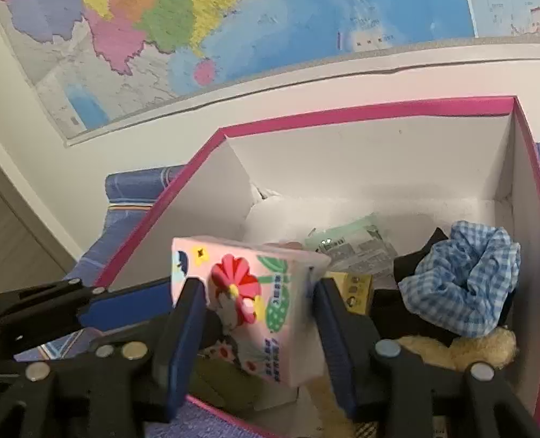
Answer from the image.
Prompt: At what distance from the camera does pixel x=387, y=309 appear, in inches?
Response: Pixel x=387, y=309 is at a depth of 7.9 inches.

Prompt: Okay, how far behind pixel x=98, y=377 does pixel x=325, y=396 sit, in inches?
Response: The extra depth of pixel x=325, y=396 over pixel x=98, y=377 is 3.7 inches.

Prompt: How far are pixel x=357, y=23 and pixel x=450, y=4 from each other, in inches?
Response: Pixel x=357, y=23 and pixel x=450, y=4 are 3.0 inches apart.

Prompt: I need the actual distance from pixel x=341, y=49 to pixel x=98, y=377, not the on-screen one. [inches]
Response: The direct distance between pixel x=341, y=49 and pixel x=98, y=377 works out to 10.6 inches.

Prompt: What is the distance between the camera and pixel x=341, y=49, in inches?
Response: From the lens, pixel x=341, y=49 is about 9.5 inches away.

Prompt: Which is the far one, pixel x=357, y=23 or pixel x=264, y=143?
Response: Given pixel x=357, y=23 and pixel x=264, y=143, the farther one from the lens is pixel x=264, y=143.

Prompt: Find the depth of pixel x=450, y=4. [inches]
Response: Pixel x=450, y=4 sits 6.7 inches from the camera.

